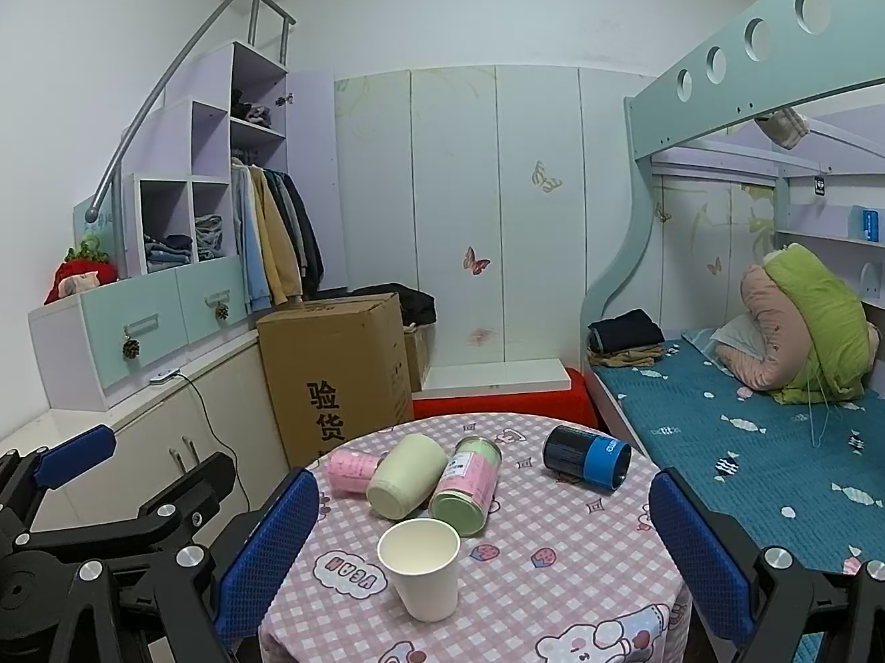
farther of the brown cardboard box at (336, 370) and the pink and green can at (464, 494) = the brown cardboard box
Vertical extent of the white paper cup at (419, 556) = 3.4 inches
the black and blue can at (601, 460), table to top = 2.6 inches
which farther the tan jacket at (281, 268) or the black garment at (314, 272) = the black garment
